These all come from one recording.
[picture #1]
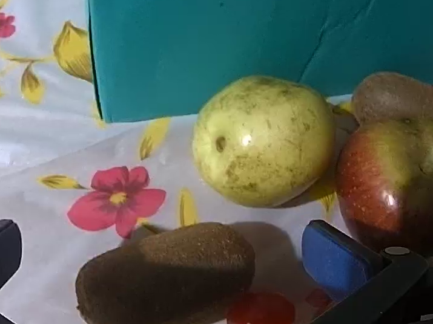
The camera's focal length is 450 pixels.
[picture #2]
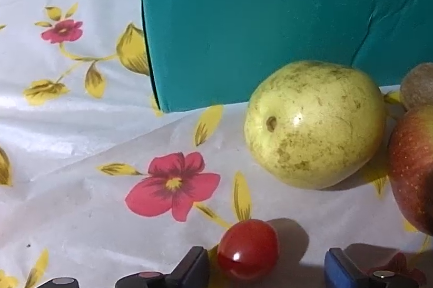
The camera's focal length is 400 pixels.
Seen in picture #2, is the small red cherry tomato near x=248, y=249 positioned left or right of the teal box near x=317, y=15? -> left
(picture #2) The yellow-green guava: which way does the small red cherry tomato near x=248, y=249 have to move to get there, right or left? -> right
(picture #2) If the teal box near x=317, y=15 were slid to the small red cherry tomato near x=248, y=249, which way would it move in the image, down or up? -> down
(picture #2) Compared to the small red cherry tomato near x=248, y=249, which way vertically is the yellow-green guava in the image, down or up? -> up
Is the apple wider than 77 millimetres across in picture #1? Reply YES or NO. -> NO
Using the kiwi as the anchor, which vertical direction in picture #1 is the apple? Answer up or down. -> up
